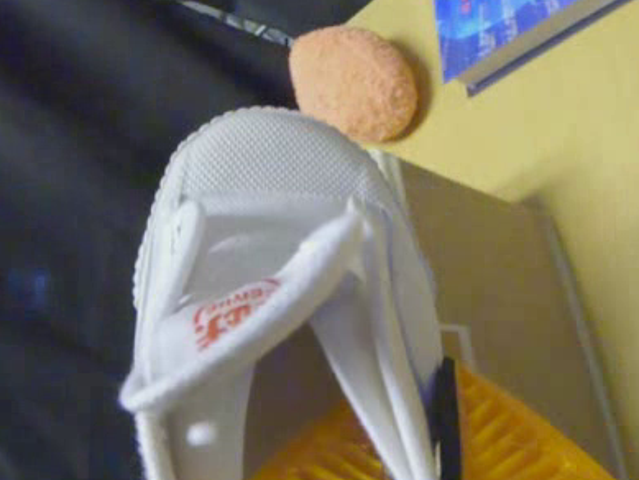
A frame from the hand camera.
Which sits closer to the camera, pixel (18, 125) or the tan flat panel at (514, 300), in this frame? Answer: tan flat panel at (514, 300)
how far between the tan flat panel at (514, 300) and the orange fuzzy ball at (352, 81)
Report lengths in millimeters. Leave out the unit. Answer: 348
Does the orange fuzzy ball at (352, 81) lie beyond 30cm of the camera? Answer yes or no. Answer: yes
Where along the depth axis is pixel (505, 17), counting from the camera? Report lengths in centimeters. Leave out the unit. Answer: 42.3
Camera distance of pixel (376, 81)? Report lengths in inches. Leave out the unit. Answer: 20.8
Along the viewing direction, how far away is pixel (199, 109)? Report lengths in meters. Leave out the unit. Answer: 0.840
